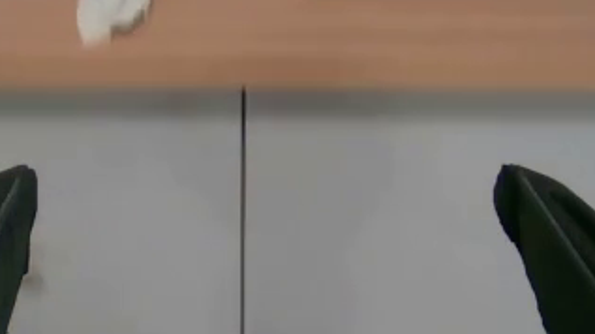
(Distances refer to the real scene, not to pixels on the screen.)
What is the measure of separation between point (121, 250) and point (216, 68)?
0.495 feet

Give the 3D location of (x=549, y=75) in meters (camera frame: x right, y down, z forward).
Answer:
(0.116, -0.042, 0.305)

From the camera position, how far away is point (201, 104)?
0.31 metres

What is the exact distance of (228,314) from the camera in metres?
0.43

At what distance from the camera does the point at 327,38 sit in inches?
12.03

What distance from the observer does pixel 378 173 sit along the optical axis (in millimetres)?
347

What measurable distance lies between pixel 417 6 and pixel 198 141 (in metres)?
0.14

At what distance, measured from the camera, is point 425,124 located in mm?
326

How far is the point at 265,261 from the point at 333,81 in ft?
0.47

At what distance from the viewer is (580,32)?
32.3 cm

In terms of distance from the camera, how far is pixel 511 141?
0.34 m

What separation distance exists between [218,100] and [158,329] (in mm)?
208

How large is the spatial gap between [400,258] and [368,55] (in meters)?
0.16

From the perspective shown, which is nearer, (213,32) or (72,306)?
(213,32)

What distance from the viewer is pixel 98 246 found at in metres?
0.37

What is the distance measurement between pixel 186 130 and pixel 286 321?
0.616ft

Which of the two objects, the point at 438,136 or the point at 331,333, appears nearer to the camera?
the point at 438,136

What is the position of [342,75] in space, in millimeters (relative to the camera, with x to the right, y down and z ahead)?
(20, -42, 297)

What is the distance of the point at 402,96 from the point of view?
31.4 centimetres

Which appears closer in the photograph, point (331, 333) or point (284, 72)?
point (284, 72)

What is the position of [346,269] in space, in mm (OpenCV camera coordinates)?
(30, 67, 405)
